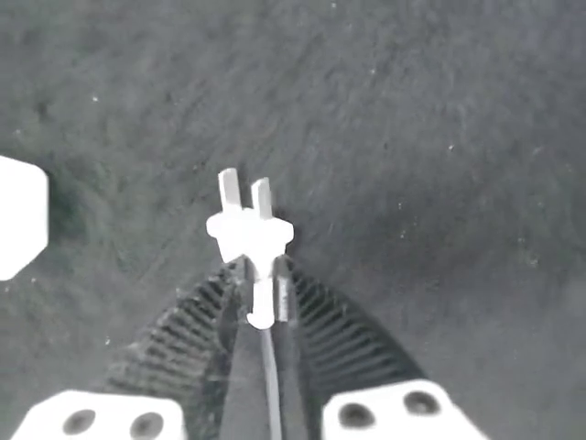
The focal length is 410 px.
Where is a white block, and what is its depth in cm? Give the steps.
Pixel: (18, 214)
Endpoints: (24, 162), (24, 267)
Span in the image = 267 − 162 = 105 px
Physical span ≈ 3.1 cm
Depth = focal length × physical span / span in the image = 410 × 3.1 / 105 = 12.1 cm
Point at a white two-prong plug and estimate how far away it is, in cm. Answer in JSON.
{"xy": [250, 228], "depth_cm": 11.8}
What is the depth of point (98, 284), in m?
0.14
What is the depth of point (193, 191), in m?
0.12
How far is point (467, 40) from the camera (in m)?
0.10
